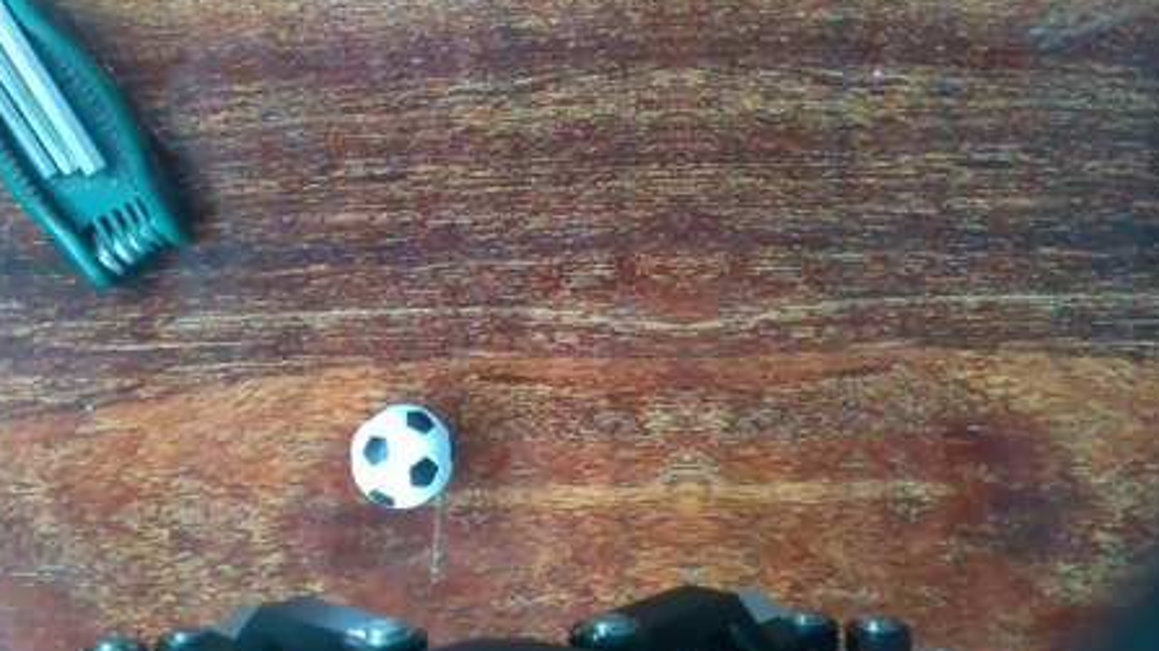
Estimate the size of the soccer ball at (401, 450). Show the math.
Physical span: about 3.3 cm
Opposite edges: (401, 405), (401, 507)
Apparent span = 507 - 405 = 102 px
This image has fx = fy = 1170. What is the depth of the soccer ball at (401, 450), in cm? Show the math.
Depth = focal length * physical span / apparent span = 1170 * 3.3 / 102 = 37.9 cm
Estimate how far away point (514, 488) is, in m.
0.423
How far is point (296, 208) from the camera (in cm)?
42.1
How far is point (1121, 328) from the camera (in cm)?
42.8
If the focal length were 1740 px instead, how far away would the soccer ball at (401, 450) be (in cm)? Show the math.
Depth = focal length * physical span / apparent span = 1740 * 3.3 / 102 = 56.3 cm
